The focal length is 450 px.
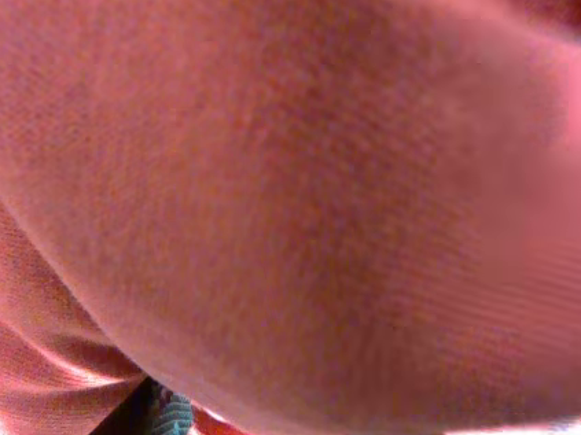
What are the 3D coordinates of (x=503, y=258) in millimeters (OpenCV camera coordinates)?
(30, 6, 66)

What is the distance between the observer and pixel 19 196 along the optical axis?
66mm

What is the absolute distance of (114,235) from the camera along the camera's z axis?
0.064 meters

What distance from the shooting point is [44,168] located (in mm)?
63

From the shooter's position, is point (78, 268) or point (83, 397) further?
point (83, 397)

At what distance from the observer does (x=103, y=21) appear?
0.060 metres

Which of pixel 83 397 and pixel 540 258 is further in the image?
pixel 83 397

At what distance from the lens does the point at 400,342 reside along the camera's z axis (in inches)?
2.47

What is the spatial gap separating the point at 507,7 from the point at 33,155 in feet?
0.281

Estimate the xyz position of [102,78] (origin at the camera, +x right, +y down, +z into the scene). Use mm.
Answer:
(-26, -19, 60)

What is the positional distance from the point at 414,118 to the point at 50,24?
0.172ft

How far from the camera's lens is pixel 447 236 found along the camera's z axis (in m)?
0.064

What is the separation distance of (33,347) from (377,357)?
0.215 feet

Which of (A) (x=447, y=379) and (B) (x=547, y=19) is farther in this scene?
(B) (x=547, y=19)

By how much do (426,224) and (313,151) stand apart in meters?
0.019

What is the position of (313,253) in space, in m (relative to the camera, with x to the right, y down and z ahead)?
(0.003, 0.005, 0.061)

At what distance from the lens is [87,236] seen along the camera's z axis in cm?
6.5

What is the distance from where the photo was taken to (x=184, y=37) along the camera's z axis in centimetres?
6.0

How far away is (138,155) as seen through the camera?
0.061 m

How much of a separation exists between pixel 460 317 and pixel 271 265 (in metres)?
0.028

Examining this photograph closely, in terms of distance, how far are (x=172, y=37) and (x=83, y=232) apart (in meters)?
0.031
